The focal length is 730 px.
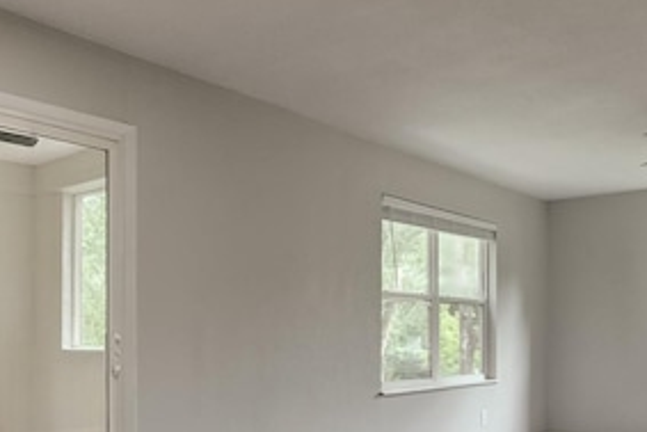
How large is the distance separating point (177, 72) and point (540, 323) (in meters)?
4.99

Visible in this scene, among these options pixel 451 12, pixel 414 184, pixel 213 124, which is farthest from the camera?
pixel 414 184

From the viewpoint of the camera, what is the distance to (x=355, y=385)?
16.2 ft

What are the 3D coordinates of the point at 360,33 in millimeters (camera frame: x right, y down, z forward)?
(153, -815, 3535)

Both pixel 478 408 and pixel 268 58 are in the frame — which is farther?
pixel 478 408

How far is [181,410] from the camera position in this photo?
12.1 feet

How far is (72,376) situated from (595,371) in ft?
18.0

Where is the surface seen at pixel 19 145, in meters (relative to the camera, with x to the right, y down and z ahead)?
(-1.41, -0.32, 3.37)

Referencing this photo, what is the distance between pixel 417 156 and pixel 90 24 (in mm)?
3099

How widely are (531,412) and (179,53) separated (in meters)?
5.21

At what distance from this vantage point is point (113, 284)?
356cm

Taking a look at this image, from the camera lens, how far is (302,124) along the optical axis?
4789mm

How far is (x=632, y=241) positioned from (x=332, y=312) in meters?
3.75

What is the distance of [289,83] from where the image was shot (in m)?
4.18

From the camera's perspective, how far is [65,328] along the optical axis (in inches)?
140

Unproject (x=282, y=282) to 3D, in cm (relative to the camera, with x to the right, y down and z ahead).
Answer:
(-26, 41, 447)

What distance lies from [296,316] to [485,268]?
2.76 meters

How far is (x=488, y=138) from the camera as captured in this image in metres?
5.39

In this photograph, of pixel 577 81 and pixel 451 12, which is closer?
pixel 451 12

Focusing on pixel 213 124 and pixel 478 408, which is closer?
pixel 213 124

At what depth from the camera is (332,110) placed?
15.4ft

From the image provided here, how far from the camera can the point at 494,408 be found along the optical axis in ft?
21.6

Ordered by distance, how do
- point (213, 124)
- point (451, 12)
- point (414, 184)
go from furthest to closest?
1. point (414, 184)
2. point (213, 124)
3. point (451, 12)
